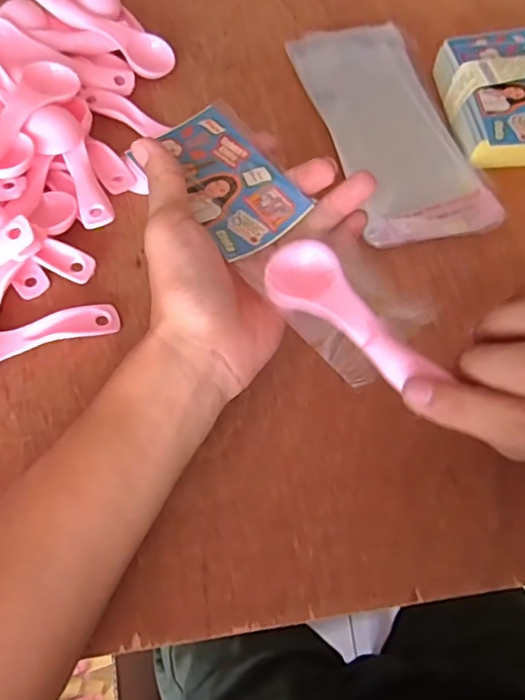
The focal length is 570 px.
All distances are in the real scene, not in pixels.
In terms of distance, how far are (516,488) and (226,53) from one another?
378 millimetres

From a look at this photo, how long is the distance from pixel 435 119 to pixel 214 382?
0.284m

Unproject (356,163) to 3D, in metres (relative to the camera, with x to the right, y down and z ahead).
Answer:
(0.065, -0.131, 0.410)

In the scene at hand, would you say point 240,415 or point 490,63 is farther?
point 490,63

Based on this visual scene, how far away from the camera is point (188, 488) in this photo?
31.0 centimetres

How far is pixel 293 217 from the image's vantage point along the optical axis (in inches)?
12.27

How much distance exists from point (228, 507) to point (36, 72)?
1.016 feet

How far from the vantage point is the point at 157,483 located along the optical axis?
0.263m

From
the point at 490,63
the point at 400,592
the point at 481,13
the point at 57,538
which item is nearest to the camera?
the point at 57,538

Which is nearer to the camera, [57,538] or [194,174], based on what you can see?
[57,538]

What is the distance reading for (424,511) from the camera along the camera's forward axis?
0.312 m

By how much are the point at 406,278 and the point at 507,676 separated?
1.143ft

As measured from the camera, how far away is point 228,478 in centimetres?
31.3

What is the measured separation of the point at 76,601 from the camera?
0.236m

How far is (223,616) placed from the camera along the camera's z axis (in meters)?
0.283

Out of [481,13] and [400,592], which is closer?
[400,592]

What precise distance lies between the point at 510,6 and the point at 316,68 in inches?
7.69

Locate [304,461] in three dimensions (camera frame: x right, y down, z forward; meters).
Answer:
(0.023, 0.062, 0.319)

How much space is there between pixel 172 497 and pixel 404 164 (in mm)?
275

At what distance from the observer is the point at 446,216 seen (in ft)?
1.265

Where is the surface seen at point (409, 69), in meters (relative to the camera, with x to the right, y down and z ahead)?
(0.111, -0.214, 0.447)

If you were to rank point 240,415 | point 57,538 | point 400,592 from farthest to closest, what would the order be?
1. point 240,415
2. point 400,592
3. point 57,538

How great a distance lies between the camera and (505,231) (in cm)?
39.6
